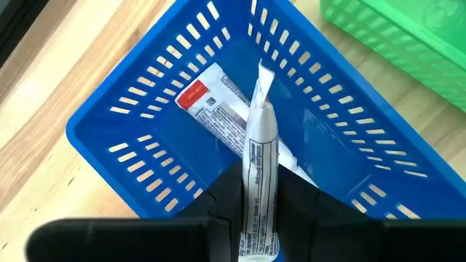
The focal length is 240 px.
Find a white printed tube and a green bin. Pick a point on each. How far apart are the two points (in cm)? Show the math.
White printed tube: at (259, 247), depth ≈ 8.5 cm
Green bin: at (411, 29), depth ≈ 9.2 cm
Offset in the image plane ≈ 10.3 cm
Depth offset = 9.2 - 8.5 = 0.7 cm
Total distance = √(offset in the image plane² + depth offset²) = √(10.3² + 0.7²) = 10.3 cm
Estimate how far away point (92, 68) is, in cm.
16.4
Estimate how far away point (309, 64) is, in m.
0.112
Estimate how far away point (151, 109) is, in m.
0.144
